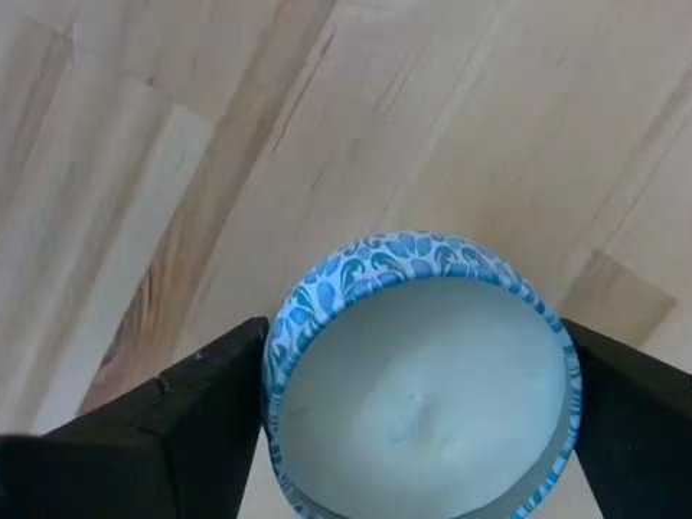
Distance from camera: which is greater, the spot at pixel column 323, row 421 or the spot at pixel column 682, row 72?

The spot at pixel column 682, row 72

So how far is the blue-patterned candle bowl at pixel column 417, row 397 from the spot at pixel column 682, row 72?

0.100 meters

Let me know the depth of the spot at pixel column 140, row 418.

0.062 meters

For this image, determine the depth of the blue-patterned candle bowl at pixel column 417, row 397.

0.089 meters

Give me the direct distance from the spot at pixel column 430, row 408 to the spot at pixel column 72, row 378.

0.087 meters

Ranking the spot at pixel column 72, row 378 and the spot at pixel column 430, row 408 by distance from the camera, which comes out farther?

The spot at pixel column 72, row 378

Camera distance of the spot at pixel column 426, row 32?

0.101 meters

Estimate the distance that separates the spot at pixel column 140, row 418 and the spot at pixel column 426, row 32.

0.092 meters

